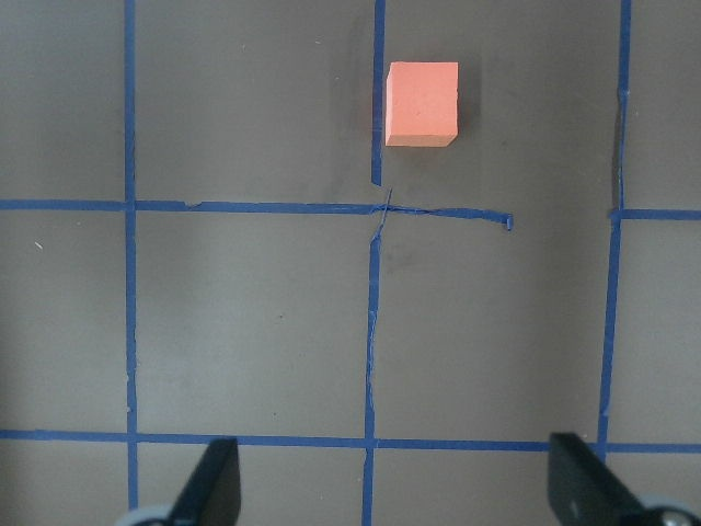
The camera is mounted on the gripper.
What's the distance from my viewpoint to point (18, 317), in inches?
20.0 in
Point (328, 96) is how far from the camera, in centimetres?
48.7 cm
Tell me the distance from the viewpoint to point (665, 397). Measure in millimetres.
506 mm
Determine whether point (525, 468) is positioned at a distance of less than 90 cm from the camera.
Yes
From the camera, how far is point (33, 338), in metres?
0.509 m
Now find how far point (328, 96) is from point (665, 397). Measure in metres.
0.446 m
